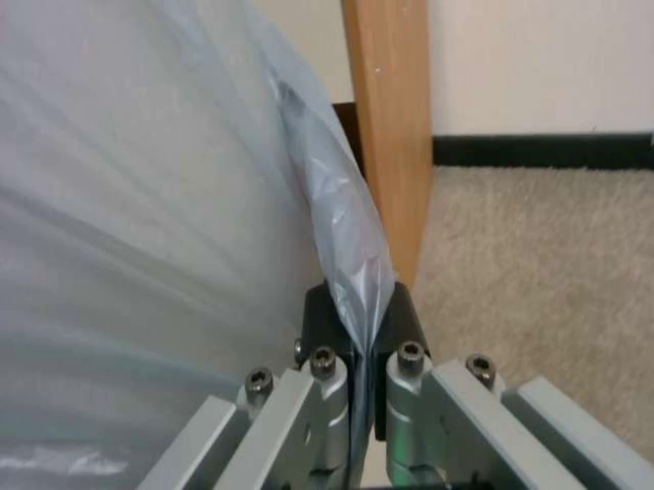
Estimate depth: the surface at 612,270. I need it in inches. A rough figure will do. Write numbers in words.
nineteen inches
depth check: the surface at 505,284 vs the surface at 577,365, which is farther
the surface at 505,284
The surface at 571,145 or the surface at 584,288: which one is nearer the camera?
the surface at 584,288
